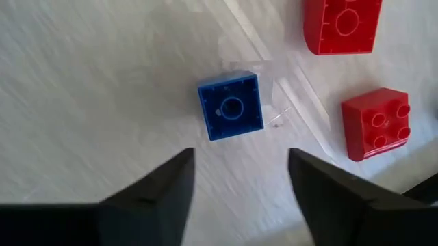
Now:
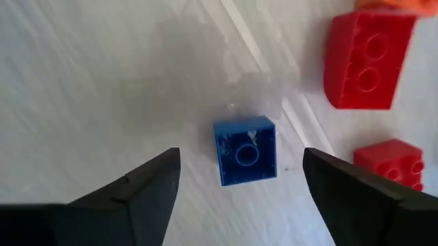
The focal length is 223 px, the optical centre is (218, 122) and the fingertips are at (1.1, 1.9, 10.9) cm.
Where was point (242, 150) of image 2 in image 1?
[227, 104]
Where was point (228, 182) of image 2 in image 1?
[216, 135]
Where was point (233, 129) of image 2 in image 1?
[216, 83]
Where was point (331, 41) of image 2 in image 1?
out of view
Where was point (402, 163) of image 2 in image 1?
[387, 108]
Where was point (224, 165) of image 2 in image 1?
[210, 119]
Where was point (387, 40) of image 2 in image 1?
out of view
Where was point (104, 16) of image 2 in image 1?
out of view
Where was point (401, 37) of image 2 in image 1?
out of view
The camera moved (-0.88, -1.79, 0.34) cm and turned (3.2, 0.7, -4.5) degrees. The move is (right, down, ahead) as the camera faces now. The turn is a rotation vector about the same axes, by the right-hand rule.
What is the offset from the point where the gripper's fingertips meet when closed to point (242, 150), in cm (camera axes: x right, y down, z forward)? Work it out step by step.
Match in image 1: (227, 104)
Lens distortion: small
Without the rotation = (227, 104) rotated by (-3.2, -0.7, 4.5) degrees = (225, 117)
Parallax in y = 117 - 150 = -33 px
Pixels from centre = 117 - 122 = -5 px
Depth = (focal length * move down - pixels from centre * move ahead) / parallax = (223 * (-1.79) - (-5) * 0.34) / (-33) = (-399.17 - (-1.7)) / (-33) = -397.47 / (-33) = 12.0 cm
Right of the camera = (x - centre x) * depth / focal length = (242 - 218) * 12.0 / 223 = 1.3 cm
Down from the camera = (y - centre y) * depth / focal length = (150 - 122) * 12.0 / 223 = 1.5 cm
Offset = (right, down, depth) - fingertips = (1.3, 1.5, 12.0) - (1.1, 1.9, 10.9) = (0.2, -0.4, 1.1) cm
Would the fingertips close on that exact spot? maybe
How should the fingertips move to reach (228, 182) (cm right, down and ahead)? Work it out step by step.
Match in image 1: (216, 135)
Lens distortion: small
Without the rotation = (216, 135) rotated by (-3.2, -0.7, 4.5) degrees = (212, 147)
Parallax in y = 147 - 182 = -35 px
Pixels from centre = 147 - 122 = 25 px
Depth = (focal length * move down - pixels from centre * move ahead) / parallax = (223 * (-1.79) - 25 * 0.34) / (-35) = (-399.17 - 8.5) / (-35) = -407.67 / (-35) = 11.6 cm
Right of the camera = (x - centre x) * depth / focal length = (228 - 218) * 11.6 / 223 = 0.5 cm
Down from the camera = (y - centre y) * depth / focal length = (182 - 122) * 11.6 / 223 = 3.1 cm
Offset = (right, down, depth) - fingertips = (0.5, 3.1, 11.6) - (1.1, 1.9, 10.9) = (-0.6, 1.2, 0.7) cm
Would the fingertips close on that exact spot? maybe
